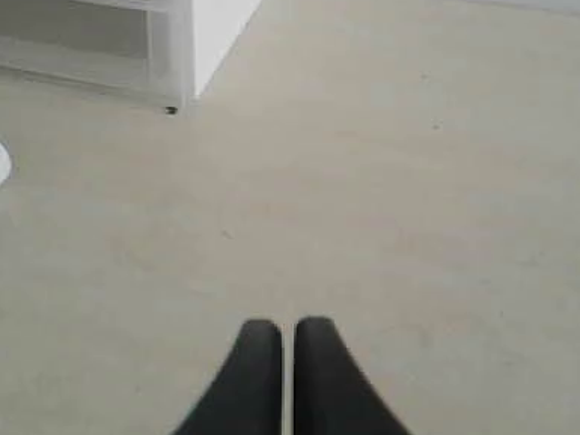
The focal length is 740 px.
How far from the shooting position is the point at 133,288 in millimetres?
355

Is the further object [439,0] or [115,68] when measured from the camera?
[439,0]

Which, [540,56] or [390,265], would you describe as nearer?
[390,265]

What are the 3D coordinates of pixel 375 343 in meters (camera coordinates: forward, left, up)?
(0.336, -0.038, -0.056)

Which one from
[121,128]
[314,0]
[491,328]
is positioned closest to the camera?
[491,328]

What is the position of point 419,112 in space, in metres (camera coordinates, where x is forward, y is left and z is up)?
(0.490, -0.086, 0.070)

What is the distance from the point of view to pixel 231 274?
0.36 m

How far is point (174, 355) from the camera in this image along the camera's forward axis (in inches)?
12.82

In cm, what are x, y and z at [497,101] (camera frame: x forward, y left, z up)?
(50.5, -14.3, 8.0)

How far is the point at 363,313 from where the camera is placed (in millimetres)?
349

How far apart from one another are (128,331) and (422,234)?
0.16 m

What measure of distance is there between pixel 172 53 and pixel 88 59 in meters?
0.06

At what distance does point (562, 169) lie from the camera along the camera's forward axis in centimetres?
44.7

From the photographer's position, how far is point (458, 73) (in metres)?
0.54

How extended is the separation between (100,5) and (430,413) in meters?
0.30

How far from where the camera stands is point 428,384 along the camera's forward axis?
1.049 ft

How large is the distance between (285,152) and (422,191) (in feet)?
0.28

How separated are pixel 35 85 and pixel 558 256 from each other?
343 millimetres

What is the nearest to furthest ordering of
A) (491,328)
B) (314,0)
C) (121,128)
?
(491,328)
(121,128)
(314,0)

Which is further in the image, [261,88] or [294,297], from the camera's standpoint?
[261,88]

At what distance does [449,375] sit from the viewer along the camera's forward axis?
0.32 meters

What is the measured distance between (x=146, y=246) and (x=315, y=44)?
0.25 metres

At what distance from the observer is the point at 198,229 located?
0.39 metres
